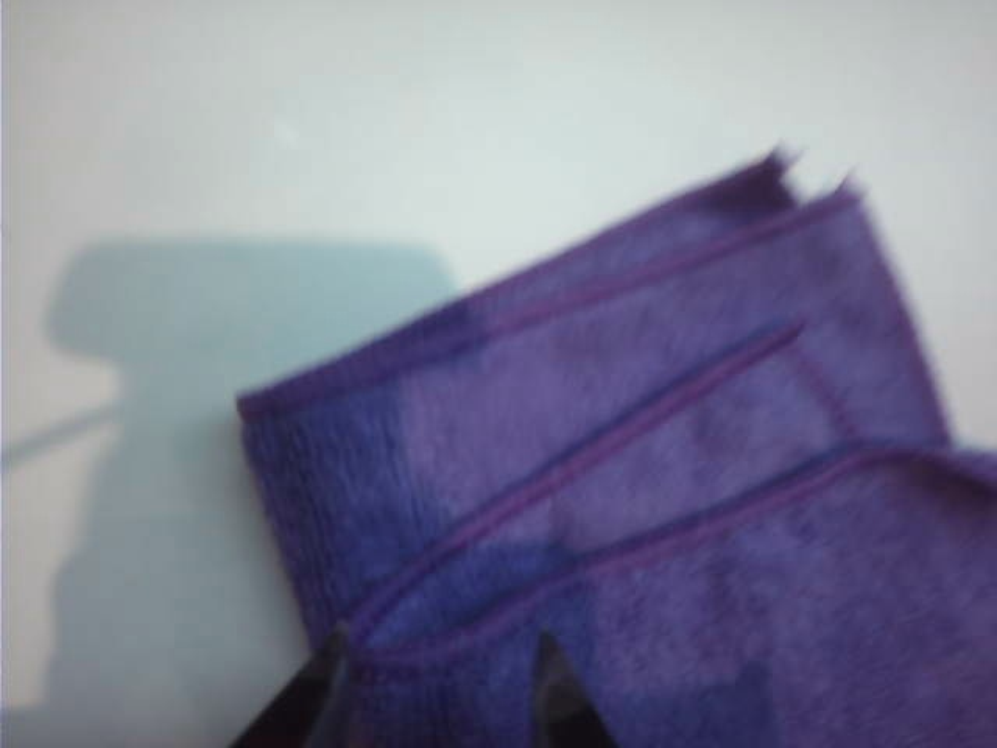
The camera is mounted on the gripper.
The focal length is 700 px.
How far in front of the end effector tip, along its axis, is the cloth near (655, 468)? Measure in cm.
about 6.3cm

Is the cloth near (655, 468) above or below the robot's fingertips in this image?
above

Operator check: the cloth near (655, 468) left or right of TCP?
right

